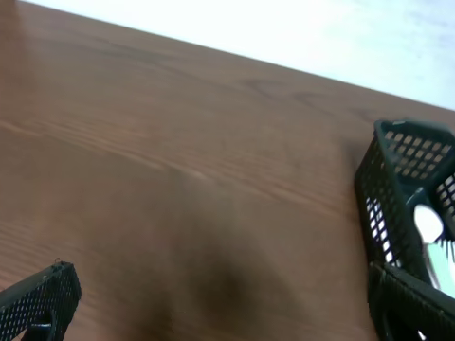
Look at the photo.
Query: Is the gripper currently to the right of the black container located at <424, 167>, so that it must move left?
A. No B. Yes
Result: A
Query: How far must you still advance to be level with the black container located at <424, 167>?
A. 28.2 centimetres B. 42.5 centimetres
Result: A
